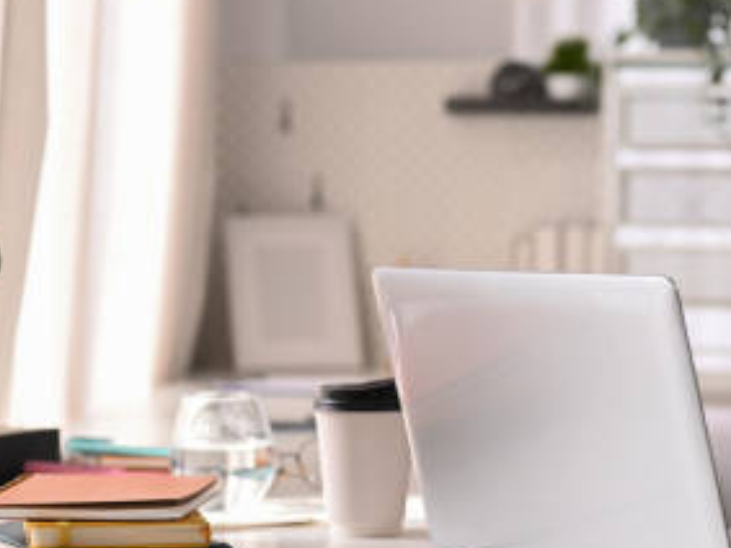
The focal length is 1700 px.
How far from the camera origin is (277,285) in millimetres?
3990

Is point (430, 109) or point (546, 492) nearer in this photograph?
point (546, 492)

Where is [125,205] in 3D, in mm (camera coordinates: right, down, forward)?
(-481, -137, 3488)

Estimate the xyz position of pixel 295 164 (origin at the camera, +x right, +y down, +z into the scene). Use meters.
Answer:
(-0.17, -0.26, 4.12)

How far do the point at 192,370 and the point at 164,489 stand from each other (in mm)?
2554

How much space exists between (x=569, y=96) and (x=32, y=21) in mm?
1655

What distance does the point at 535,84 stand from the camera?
3.91 meters

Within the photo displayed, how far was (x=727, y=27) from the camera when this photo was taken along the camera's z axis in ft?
11.9

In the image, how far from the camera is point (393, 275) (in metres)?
1.41

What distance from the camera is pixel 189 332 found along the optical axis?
3.84m

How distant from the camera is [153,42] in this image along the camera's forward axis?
3.60 metres

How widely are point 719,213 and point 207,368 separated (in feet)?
4.21

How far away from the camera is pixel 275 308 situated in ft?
13.1

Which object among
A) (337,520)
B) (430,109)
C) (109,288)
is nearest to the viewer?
(337,520)

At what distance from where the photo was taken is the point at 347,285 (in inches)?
158

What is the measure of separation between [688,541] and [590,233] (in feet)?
8.85

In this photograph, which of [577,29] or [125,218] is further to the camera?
[577,29]

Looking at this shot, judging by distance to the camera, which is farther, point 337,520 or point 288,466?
point 288,466

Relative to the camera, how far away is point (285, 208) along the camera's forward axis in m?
4.12

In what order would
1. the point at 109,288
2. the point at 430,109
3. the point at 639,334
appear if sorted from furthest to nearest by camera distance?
the point at 430,109, the point at 109,288, the point at 639,334

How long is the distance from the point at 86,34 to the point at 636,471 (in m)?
1.95

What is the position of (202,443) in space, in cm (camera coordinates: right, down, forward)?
(-16, 17, 174)

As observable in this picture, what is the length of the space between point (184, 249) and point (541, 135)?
898 mm
